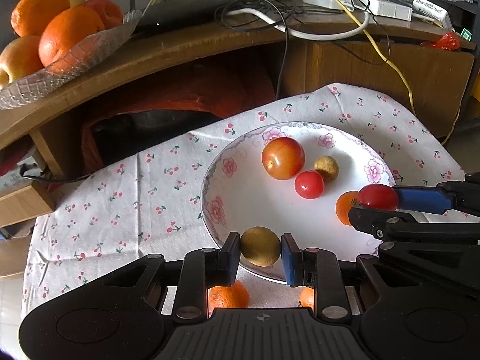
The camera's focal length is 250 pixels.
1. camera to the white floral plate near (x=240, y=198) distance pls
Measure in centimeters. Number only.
24.4
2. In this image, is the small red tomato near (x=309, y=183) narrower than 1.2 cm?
Nope
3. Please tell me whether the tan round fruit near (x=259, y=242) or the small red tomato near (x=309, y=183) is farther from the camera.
small red tomato
